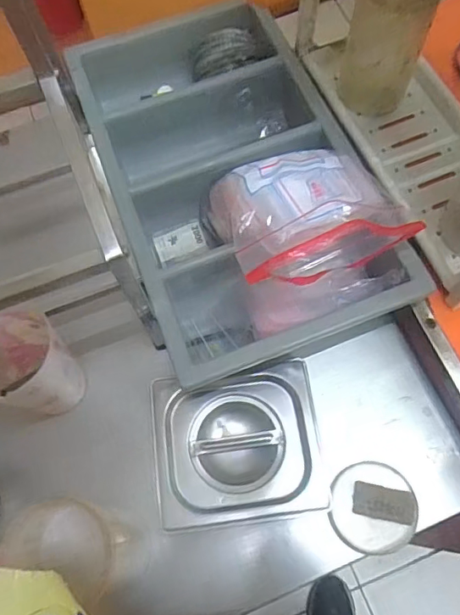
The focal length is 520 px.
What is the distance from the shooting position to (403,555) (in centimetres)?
129.1

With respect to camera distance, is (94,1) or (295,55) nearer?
(295,55)

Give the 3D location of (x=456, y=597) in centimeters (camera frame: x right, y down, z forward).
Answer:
(54.8, 70.2, 126.1)

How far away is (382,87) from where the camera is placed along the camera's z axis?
2.055 ft

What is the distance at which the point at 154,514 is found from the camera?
1.788 ft

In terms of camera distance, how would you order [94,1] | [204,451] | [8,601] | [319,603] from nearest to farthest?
[8,601] → [204,451] → [319,603] → [94,1]

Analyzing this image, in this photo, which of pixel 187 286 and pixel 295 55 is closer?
pixel 187 286

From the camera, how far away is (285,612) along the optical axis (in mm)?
1219

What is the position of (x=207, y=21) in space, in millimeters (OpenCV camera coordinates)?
(-32, -400, 723)

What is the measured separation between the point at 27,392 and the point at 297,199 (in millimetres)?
319

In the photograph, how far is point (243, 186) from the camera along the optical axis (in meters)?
0.540

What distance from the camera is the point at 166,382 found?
57.9 centimetres

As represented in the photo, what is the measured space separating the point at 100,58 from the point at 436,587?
135.0cm

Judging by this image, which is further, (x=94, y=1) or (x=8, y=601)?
(x=94, y=1)

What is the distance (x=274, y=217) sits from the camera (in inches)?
20.67

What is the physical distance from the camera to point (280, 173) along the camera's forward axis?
21.39 inches

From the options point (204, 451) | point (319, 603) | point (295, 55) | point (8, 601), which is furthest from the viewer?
point (319, 603)

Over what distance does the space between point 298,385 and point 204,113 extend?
1.272 feet

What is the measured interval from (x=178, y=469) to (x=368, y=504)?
20.1 cm

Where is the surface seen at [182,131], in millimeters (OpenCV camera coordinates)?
(-65, -240, 706)

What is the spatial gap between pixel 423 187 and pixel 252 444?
1.220 ft

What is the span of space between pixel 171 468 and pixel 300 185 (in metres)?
0.329

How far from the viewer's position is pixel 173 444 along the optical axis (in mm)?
564
